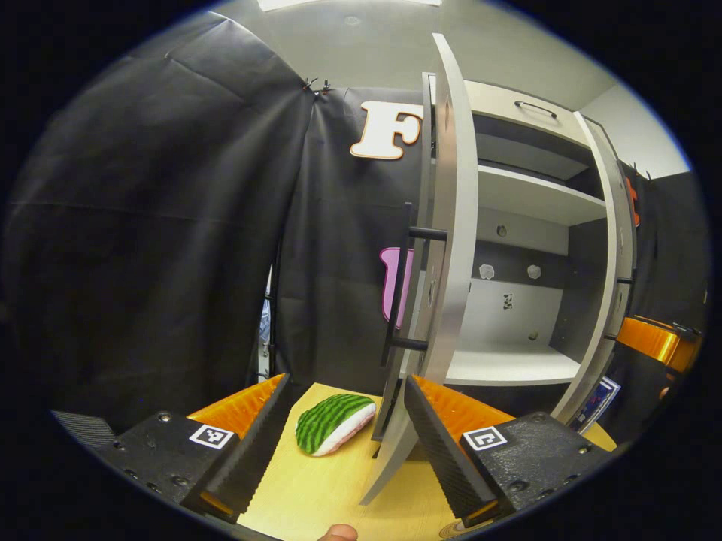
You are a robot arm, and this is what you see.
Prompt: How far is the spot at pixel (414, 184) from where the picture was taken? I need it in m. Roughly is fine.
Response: 0.70

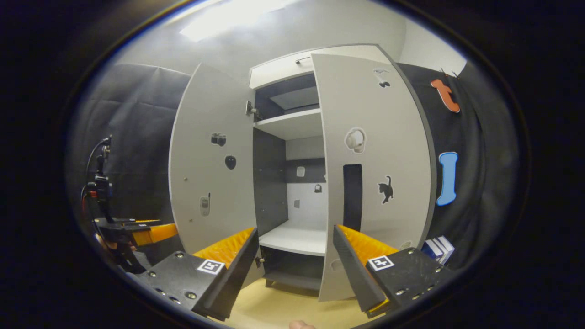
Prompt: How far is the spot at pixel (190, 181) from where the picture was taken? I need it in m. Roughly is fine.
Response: 0.24

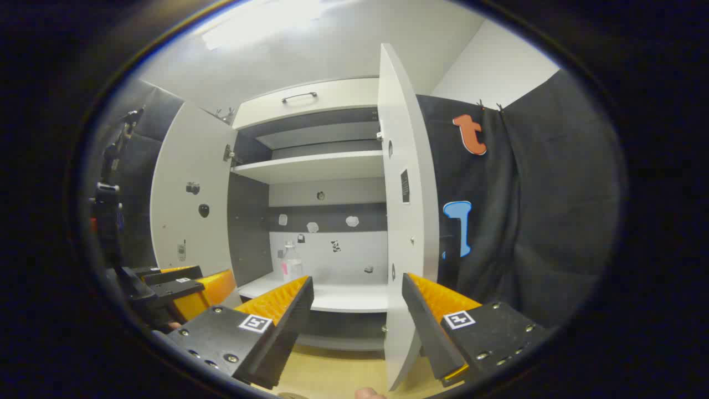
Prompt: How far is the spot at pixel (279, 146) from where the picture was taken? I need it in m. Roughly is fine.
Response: 0.67

